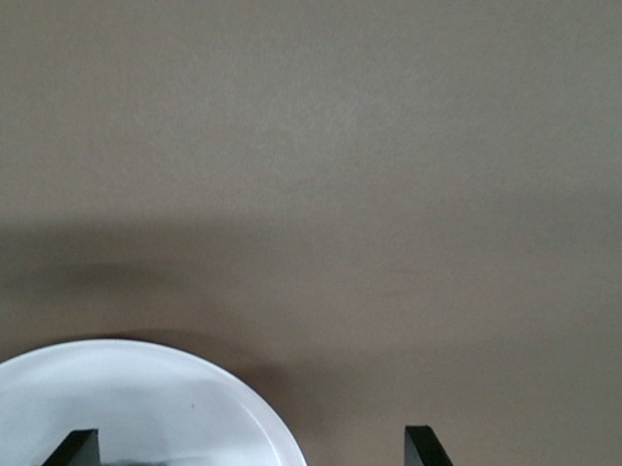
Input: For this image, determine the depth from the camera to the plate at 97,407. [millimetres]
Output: The z-distance from the camera to the plate at 97,407 is 225 mm.
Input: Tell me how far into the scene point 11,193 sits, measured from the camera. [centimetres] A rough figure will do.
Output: The camera sees point 11,193 at a depth of 21 cm.
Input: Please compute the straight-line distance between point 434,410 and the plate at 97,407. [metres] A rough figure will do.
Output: Point 434,410 and the plate at 97,407 are 0.16 m apart.
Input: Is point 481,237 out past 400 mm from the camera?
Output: no
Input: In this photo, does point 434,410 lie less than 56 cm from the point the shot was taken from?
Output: yes
